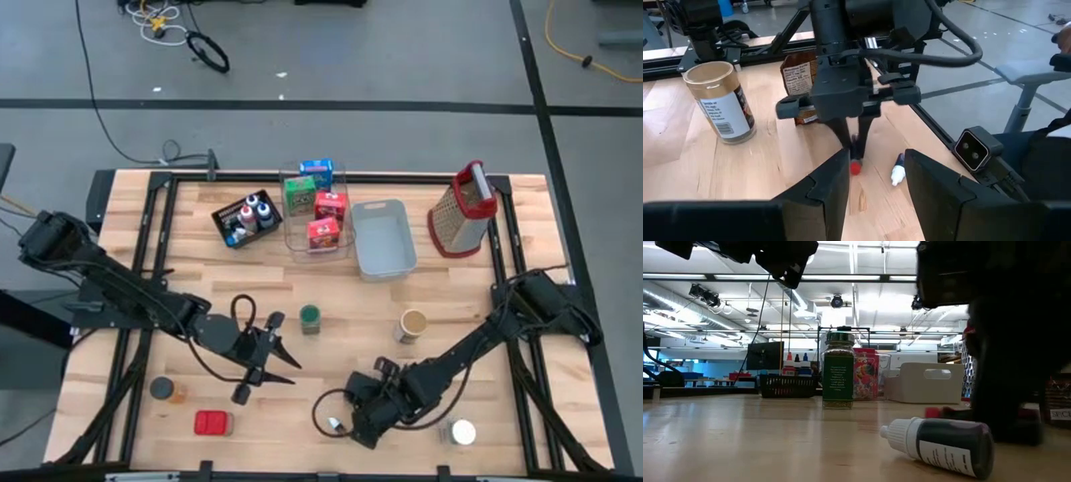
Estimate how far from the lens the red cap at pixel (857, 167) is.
about 29.6 cm

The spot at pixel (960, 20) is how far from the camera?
about 354.6 cm

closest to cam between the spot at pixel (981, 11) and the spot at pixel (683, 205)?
the spot at pixel (683, 205)

